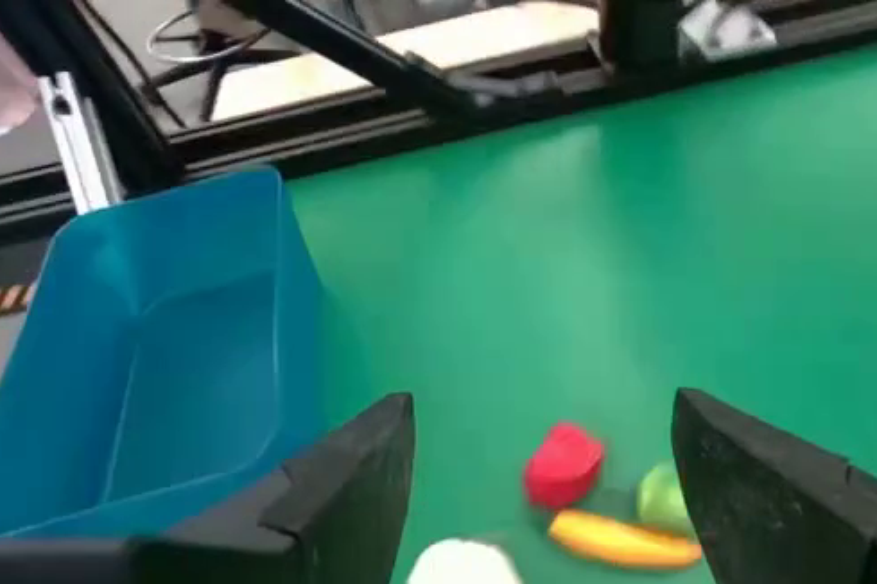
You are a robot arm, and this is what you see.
The side of the gripper that the blue bin at [153, 405] is on is the left.
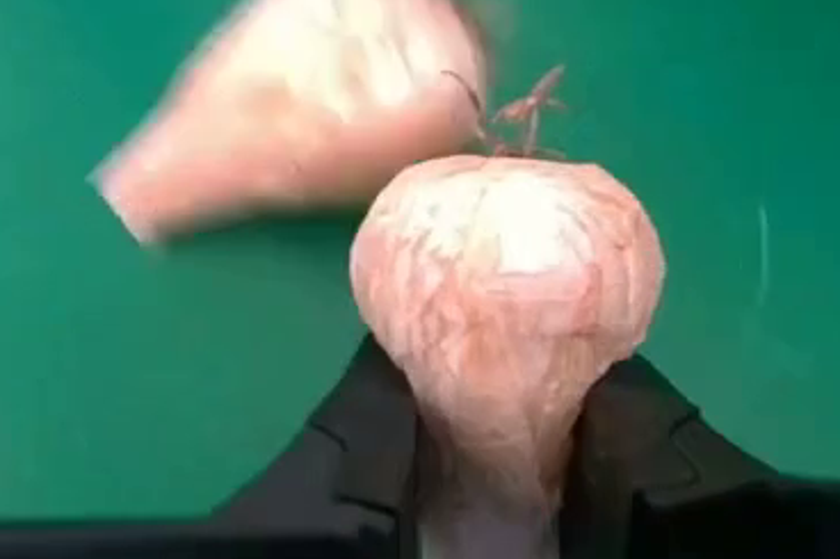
The side of the gripper that the garlic bulb at [327, 85] is on is the left.
